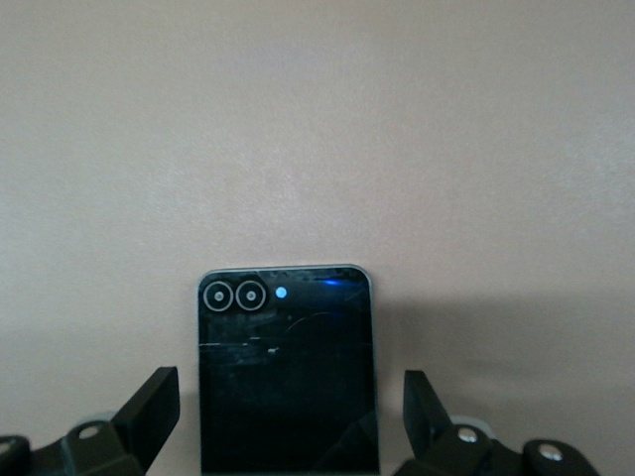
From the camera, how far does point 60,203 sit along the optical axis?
0.177 metres

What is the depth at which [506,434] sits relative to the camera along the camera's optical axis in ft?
0.522

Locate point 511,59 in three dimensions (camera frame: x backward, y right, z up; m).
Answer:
(-0.169, 0.085, 0.080)

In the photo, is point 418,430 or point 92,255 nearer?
point 418,430

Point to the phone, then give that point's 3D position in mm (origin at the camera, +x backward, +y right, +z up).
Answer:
(288, 373), at (-152, -13, -53)

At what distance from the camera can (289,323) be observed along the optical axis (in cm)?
15.3

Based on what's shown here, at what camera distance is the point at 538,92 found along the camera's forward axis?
0.167m

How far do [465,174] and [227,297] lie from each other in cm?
11.4

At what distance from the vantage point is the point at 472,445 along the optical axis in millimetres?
100

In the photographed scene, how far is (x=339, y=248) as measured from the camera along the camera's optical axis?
16.8cm

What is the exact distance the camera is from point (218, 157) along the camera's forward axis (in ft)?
0.571

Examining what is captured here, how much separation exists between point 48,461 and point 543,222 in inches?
7.53

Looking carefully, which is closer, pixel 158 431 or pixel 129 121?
pixel 158 431

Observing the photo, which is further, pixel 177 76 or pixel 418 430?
pixel 177 76

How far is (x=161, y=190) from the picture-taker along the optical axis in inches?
6.87

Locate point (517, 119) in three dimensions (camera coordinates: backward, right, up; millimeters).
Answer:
(-167, 87, 53)

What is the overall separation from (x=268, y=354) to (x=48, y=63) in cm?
17.3

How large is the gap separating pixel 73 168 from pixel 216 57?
0.084m
